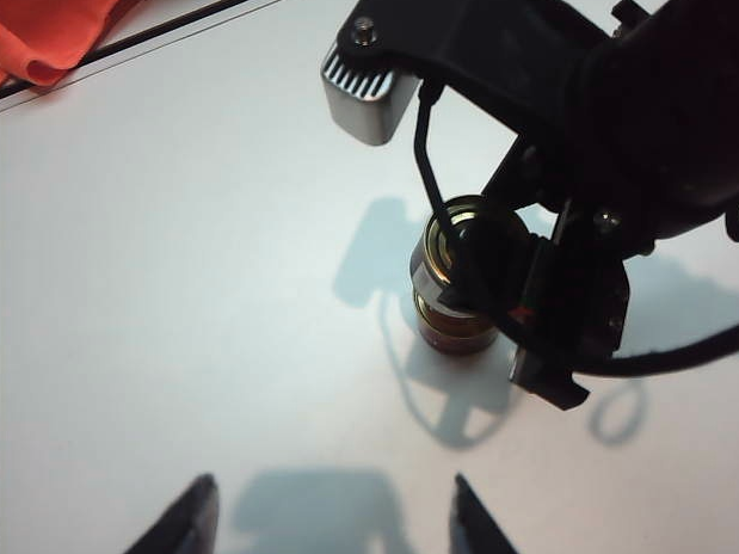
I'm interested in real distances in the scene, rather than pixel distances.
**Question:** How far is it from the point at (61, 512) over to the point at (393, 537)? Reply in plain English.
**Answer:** The distance is about 19.4 centimetres.

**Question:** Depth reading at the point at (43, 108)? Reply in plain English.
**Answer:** About 46.9 centimetres from the camera.

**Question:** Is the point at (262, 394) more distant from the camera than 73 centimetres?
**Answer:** No.

